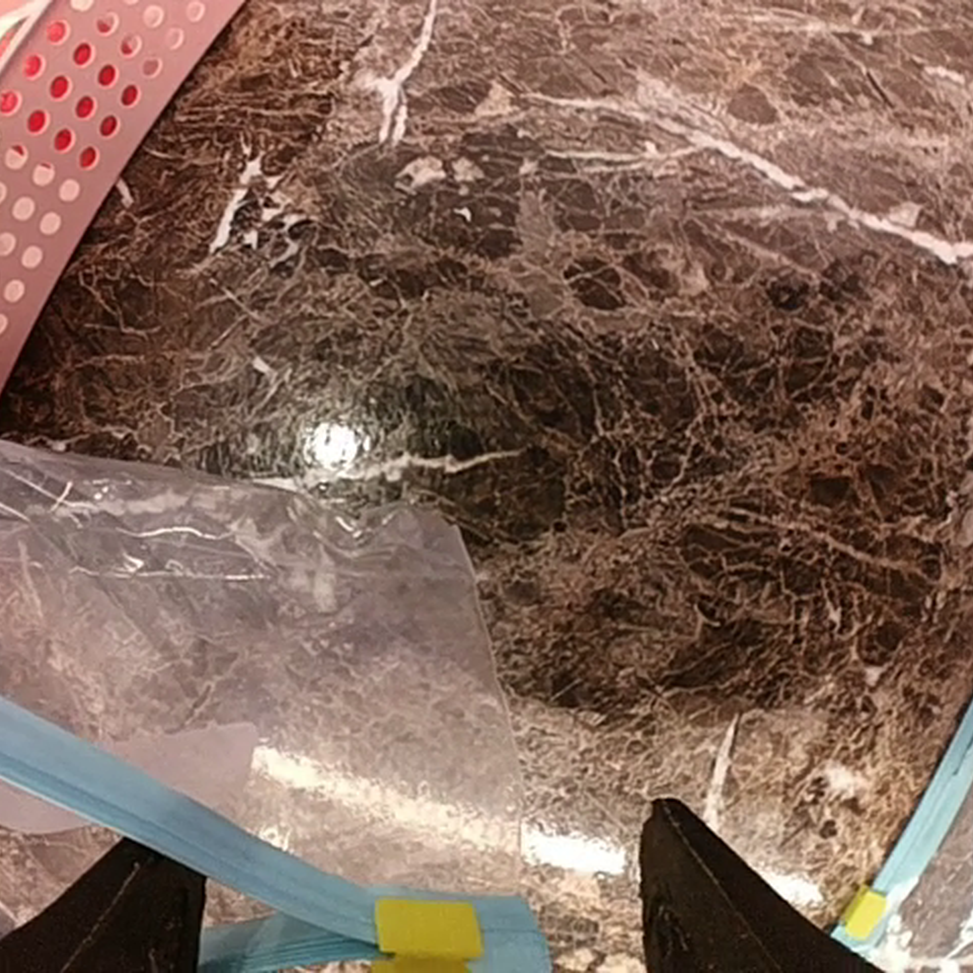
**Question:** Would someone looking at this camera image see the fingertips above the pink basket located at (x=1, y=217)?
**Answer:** no

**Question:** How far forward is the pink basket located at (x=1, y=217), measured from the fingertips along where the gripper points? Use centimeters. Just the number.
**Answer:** 16.7

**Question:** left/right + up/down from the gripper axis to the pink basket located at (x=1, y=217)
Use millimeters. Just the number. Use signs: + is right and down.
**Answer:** [-154, -86]

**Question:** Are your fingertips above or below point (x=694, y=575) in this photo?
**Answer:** below

